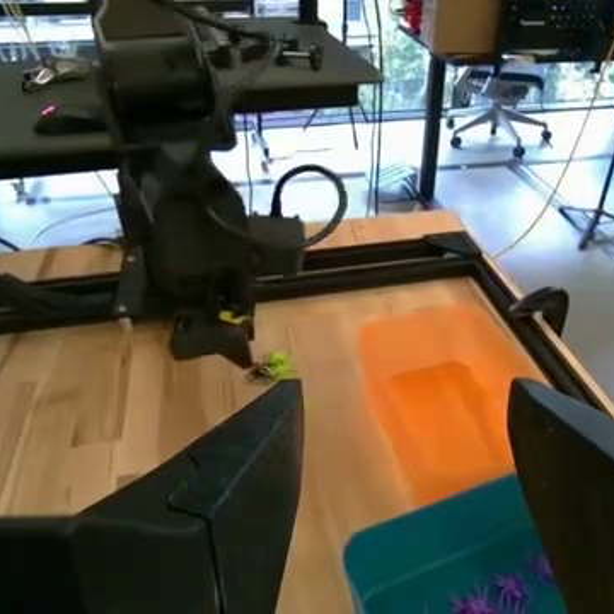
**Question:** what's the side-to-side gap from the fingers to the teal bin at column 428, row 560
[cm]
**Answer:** Roughly 3.6 cm to the right for the teal bin at column 428, row 560.

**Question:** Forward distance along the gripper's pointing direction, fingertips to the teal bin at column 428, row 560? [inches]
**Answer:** Still 8.0 in.

